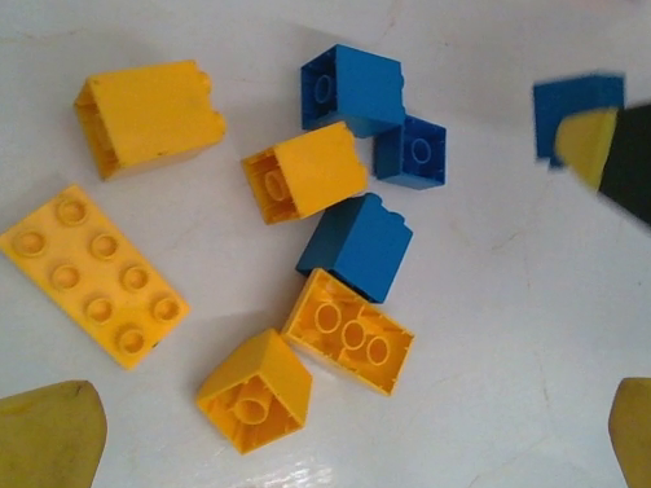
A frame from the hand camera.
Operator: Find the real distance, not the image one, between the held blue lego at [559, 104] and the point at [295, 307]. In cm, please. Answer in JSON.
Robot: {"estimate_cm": 15.1}
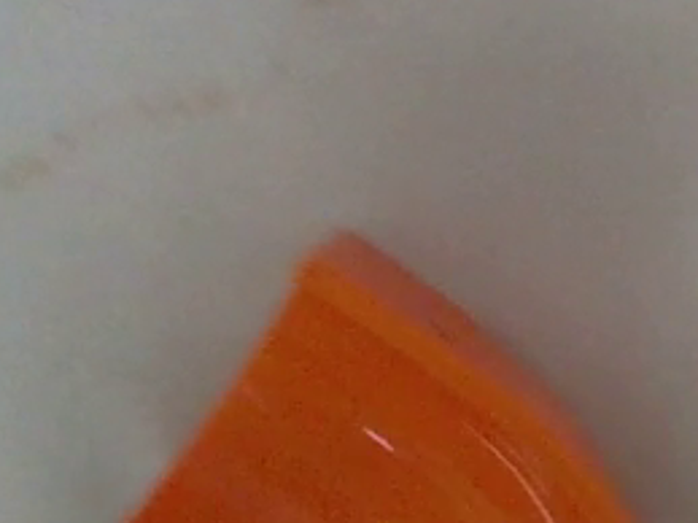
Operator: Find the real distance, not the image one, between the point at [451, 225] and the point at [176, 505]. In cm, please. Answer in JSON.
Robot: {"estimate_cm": 3.6}
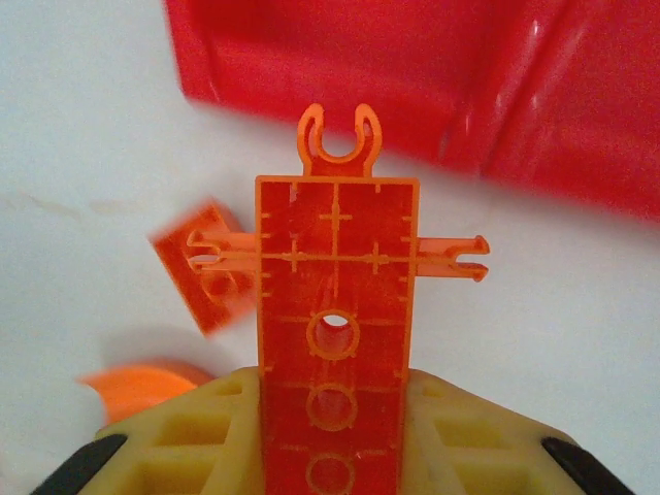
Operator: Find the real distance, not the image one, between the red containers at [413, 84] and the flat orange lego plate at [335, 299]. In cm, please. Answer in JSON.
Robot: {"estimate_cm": 9.2}
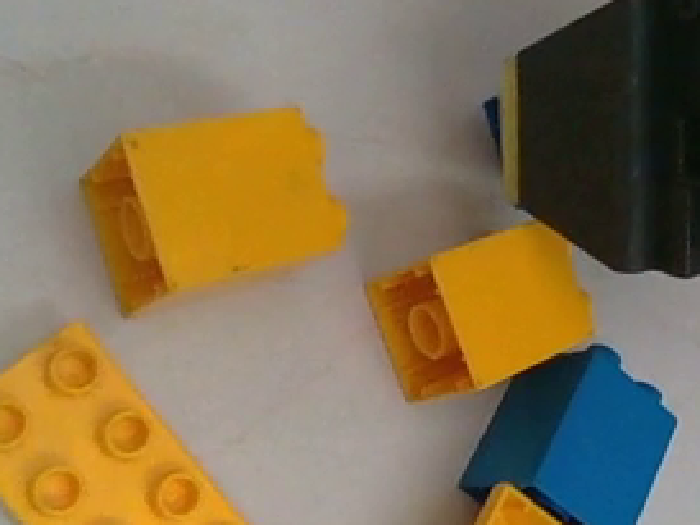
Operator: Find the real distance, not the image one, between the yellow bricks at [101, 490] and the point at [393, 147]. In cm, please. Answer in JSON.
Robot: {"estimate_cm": 11.1}
